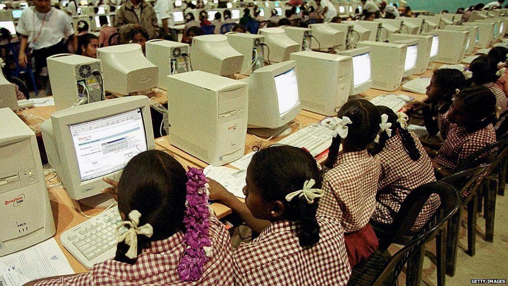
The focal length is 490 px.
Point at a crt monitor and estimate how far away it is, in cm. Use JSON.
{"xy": [97, 143], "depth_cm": 168.1}
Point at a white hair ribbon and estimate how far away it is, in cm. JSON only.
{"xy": [132, 233], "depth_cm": 119.5}
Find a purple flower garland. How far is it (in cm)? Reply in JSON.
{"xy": [195, 227], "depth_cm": 131.8}
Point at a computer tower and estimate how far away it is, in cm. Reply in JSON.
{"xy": [208, 115], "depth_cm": 197.0}
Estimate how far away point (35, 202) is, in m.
1.52
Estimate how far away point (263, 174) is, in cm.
144.2
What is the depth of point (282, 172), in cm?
141.4
